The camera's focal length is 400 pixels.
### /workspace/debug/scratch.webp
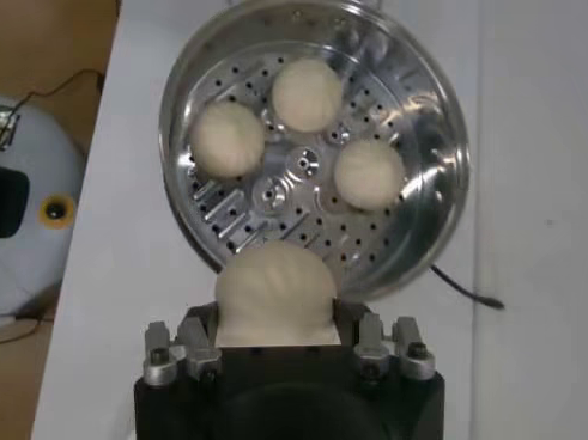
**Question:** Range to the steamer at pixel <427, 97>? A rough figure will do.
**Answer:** Approx. 425 millimeters

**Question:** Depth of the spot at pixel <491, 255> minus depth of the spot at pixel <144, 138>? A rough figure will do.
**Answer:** Approx. 97 millimeters

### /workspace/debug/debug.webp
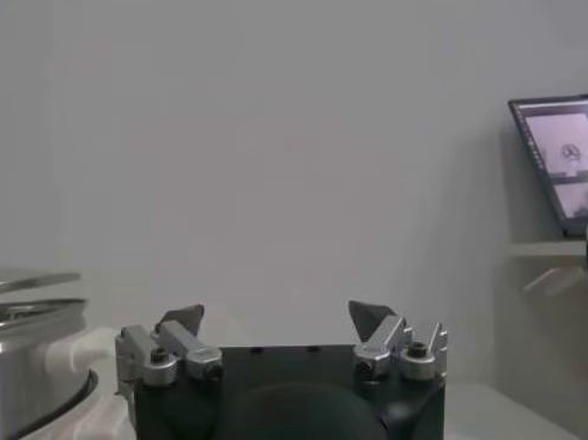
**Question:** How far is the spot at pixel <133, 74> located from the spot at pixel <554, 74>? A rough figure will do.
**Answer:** Approx. 781 millimeters

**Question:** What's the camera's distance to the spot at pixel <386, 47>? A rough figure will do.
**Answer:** Approx. 737 millimeters

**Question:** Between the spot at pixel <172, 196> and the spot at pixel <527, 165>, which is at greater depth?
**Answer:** The spot at pixel <527, 165>

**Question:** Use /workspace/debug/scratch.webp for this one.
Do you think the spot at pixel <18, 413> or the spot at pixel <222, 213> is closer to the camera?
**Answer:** The spot at pixel <222, 213>

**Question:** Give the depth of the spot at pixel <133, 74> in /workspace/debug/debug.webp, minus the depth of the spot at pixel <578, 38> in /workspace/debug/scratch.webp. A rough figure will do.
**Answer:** 100 millimeters

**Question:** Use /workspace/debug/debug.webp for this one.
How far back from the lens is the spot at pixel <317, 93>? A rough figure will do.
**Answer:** Approx. 708 millimeters

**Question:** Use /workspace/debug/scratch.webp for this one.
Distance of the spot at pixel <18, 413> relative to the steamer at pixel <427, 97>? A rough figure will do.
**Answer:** Approx. 1324 millimeters

